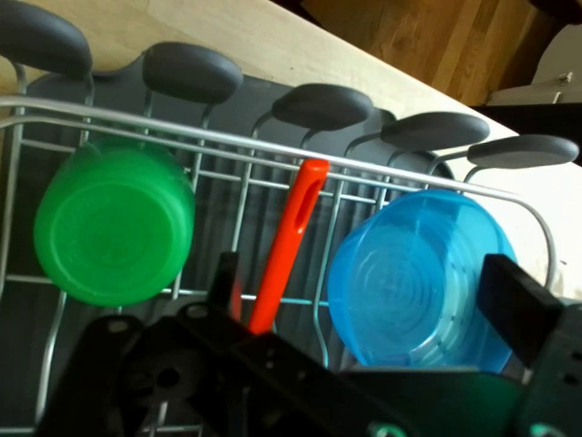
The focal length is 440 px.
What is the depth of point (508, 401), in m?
0.086
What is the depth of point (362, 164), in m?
0.210
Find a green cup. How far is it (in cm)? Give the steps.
Pixel: (113, 223)
Opposite edges: (38, 209), (191, 234)
Size in the image = sqrt((191 - 38)**2 + (234 - 209)**2) = 155 px
Real size ~ 5.6 cm
Depth = focal length * real size / size in the image = 440 * 5.6 / 155 = 15.9 cm
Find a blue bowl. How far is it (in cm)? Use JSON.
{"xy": [409, 322], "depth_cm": 29.9}
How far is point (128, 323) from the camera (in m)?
0.107
